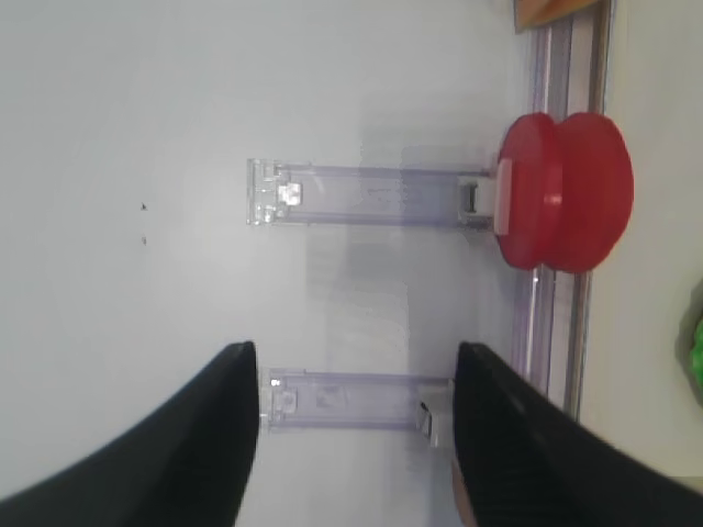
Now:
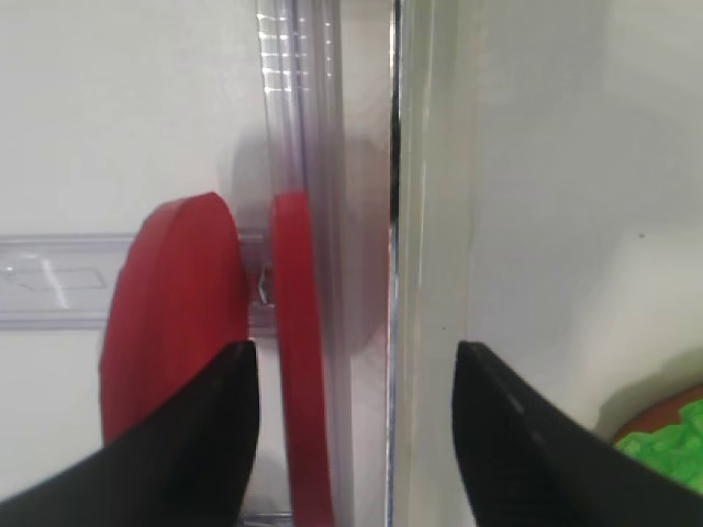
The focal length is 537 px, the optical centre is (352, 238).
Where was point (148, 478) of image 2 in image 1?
on the gripper
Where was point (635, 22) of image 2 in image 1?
[688, 80]
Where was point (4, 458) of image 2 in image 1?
[323, 322]
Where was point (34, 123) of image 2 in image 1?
[407, 109]
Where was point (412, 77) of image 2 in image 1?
[591, 97]
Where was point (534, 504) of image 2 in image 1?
on the gripper
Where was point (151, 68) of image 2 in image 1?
[470, 87]
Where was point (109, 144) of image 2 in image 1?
[442, 122]
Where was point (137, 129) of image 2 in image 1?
[457, 115]
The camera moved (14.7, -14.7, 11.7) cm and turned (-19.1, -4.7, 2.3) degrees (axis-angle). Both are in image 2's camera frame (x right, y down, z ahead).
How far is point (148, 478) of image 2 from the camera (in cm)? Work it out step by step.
In image 1: it moves with the camera, so can't triangulate
Estimated depth ≈ 6.8 cm
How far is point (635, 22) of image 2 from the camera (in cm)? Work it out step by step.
In image 1: (688, 80)
Lens distortion: small
Without the rotation = (688, 80) rotated by (19.1, 4.7, -2.3) degrees = (814, -184)
Parallax in y = -184 - 22 = -206 px
Pixels from centre = -184 - 238 = -422 px
Depth = (focal length · move down - pixels from centre · move ahead) / parallax = (537 · (-14.7) - (-422) · 11.7) / (-206) = (-7893.9 - (-4937.4)) / (-206) = -2956.5 / (-206) = 14.4 cm
